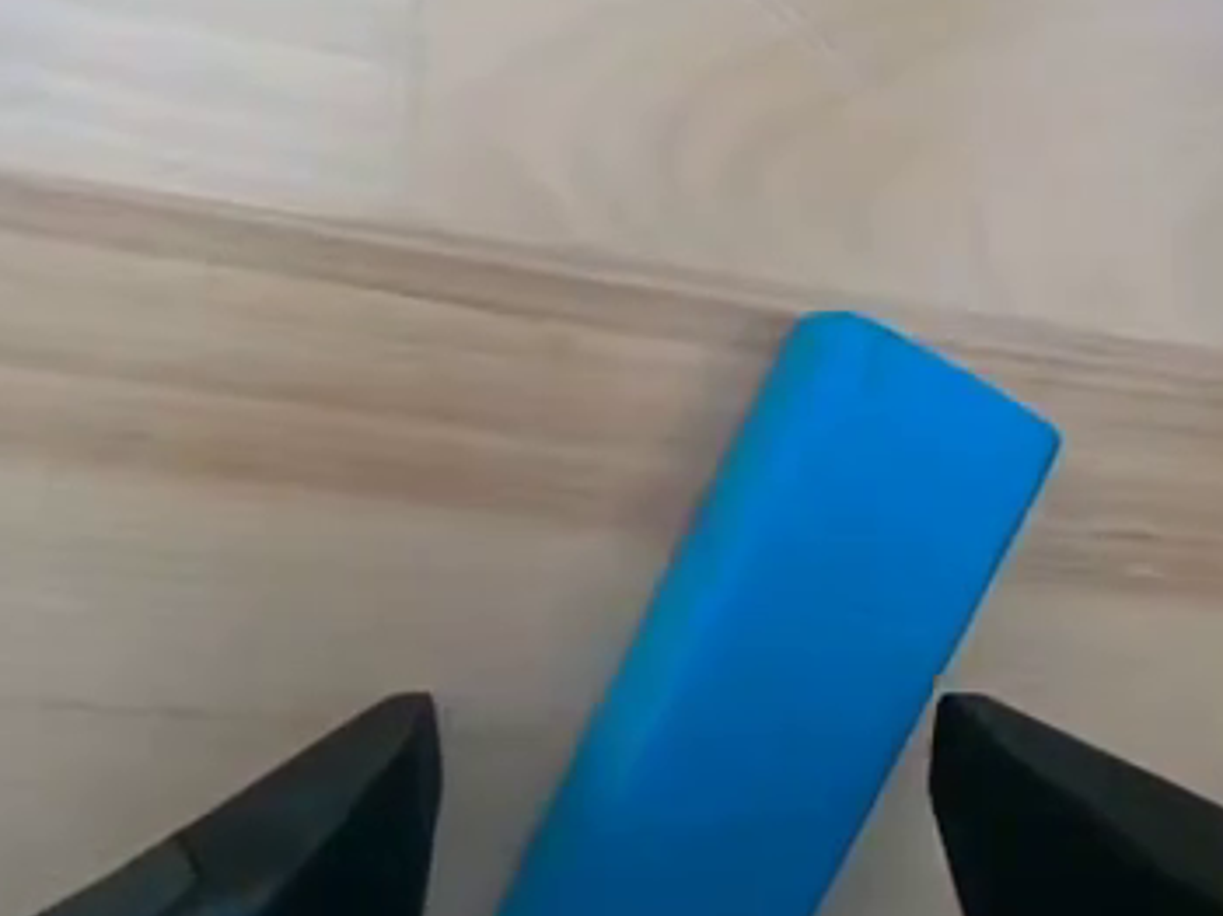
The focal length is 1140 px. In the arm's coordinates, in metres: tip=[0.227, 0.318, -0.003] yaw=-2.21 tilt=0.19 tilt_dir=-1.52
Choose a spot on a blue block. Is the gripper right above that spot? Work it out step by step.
Blue block: at (756, 742)
Going straight down, the gripper lands at: (714, 747)
Gap right in the image: about 0.002 m
Gap up in the image: about 0.004 m
Image right, in the arm's axes = (cos(yaw), sin(yaw)) = (cos(-2.21), sin(-2.21)) = (-0.597, -0.803)
Image up, in the arm's axes = (-sin(yaw), cos(yaw)) = (0.803, -0.597)
Move = gap right * image right + gap up * image up = 0.002 * (-0.597, -0.803) + 0.004 * (0.803, -0.597) = (0.002, -0.004) m
New position = tip + move = (0.227, 0.318) + (0.002, -0.004) = (0.229, 0.314) m
Length of the move = sqrt(0.002^2 + (-0.004)^2) = 0.004 m
Lined up (within 0.02 m)? 0.004 < 0.02, so yes
